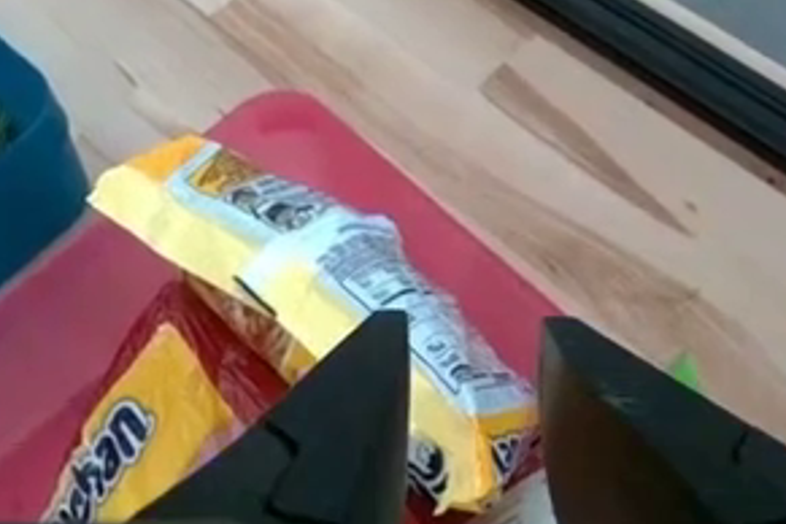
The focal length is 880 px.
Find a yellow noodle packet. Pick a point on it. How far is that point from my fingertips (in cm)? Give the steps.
Where the fingertips would meet: at (482, 353), depth ~ 10.9 cm
Yellow noodle packet: at (301, 266), depth ~ 20.2 cm
Ahead = object depth - fingertip depth = 20.2 - 10.9 = 9.3 cm
Right of the fingertips ~ -3.3 cm
Down from the fingertips ~ -0.4 cm
Distance = sqrt(ahead**2 + right**2 + down**2) = sqrt(9.3**2 + (-3.3)**2 + (-0.4)**2) = 9.9 cm
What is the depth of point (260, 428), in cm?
7.4
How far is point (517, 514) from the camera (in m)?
0.198
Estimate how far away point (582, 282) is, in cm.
32.8
